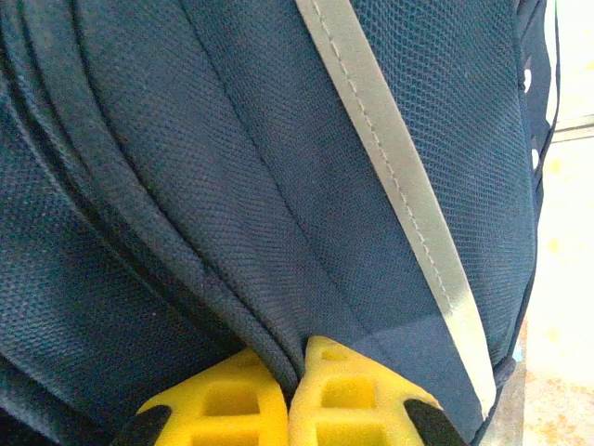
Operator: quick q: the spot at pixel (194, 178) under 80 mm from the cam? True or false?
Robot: True.
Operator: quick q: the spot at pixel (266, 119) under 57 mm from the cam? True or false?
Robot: False.
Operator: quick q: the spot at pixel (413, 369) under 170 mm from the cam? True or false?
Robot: True.
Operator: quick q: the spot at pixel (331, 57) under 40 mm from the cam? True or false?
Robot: False.
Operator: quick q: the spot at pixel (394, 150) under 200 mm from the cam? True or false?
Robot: True.
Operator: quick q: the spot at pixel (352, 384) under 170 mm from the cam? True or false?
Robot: True.
